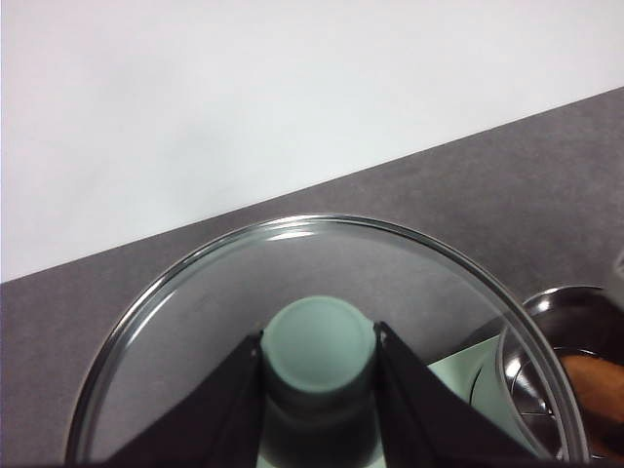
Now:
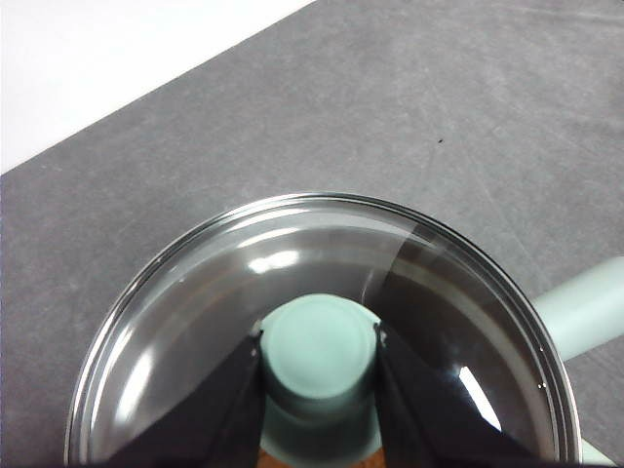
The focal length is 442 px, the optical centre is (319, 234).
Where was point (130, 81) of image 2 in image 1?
[414, 141]
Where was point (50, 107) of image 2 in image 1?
[366, 149]
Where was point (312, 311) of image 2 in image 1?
moved
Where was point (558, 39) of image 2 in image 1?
out of view
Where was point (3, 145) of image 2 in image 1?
[331, 165]
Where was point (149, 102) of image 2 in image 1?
[422, 159]
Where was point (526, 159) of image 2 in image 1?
out of view
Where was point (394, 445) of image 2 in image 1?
on the gripper
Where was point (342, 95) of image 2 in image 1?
[572, 190]
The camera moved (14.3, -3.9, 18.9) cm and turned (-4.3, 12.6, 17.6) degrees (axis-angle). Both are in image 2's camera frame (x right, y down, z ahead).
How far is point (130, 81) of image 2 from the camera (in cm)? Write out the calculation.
Same point in image 1: (414, 141)
Lens distortion: small
With the camera's turn undone = (414, 141) rotated by (4.3, -12.6, -17.6) degrees = (280, 98)
Shift in x = 280 - 130 = 150 px
Pixels from centre = 280 - 319 = -39 px
Depth = (focal length · move right - pixels from centre · move ahead) / shift = (442 · 14.3 - (-39) · 18.9) / 150 = (6320.6 - (-737.1)) / 150 = 7057.7 / 150 = 47.1 cm
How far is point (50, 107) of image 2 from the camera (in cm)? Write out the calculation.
Same point in image 1: (366, 149)
Lens distortion: small
With the camera's turn undone = (366, 149) rotated by (4.3, -12.6, -17.6) degrees = (236, 118)
Shift in x = 236 - 50 = 186 px
Pixels from centre = 236 - 319 = -83 px
Depth = (focal length · move right - pixels from centre · move ahead) / shift = (442 · 14.3 - (-83) · 18.9) / 186 = (6320.6 - (-1568.7)) / 186 = 7889.3 / 186 = 42.4 cm
